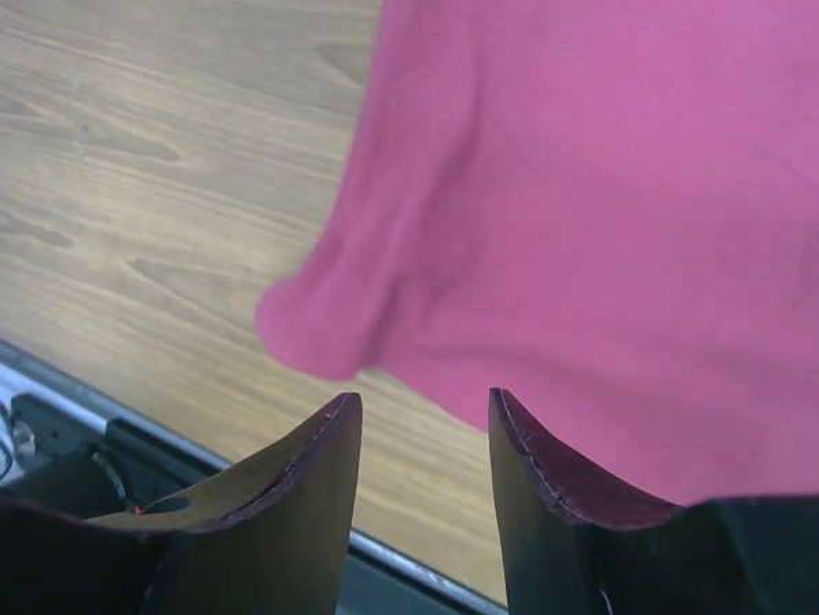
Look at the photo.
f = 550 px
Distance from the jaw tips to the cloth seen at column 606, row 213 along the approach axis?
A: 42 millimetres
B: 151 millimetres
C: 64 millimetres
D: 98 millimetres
D
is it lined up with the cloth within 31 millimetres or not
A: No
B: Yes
A
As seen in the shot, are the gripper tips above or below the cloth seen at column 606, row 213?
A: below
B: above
A
